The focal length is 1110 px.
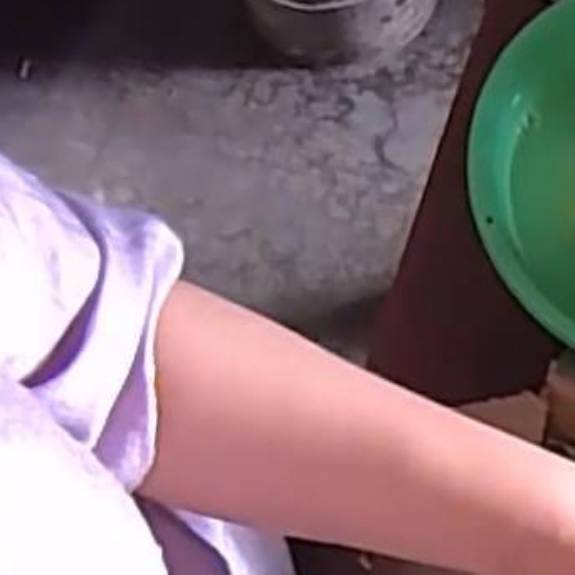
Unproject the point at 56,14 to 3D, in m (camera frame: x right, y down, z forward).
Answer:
(-0.293, -0.349, 1.442)

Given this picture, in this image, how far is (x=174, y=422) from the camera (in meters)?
0.370

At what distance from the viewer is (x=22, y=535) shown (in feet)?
0.951

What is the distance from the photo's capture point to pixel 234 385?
36.5 centimetres

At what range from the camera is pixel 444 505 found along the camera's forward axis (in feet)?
1.118

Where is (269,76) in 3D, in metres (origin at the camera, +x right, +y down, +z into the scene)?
(-0.024, -0.276, 1.454)

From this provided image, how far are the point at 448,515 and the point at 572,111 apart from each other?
0.349m

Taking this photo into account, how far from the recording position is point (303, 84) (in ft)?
4.740

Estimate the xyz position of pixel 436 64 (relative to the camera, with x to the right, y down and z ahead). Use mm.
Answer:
(195, -294, 1444)

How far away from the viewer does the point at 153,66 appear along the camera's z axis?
1.464 meters

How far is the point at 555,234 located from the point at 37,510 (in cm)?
41.5

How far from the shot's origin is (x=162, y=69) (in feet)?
4.790

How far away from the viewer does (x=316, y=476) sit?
360mm

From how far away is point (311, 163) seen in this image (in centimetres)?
142.0

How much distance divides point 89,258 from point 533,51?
0.345 metres
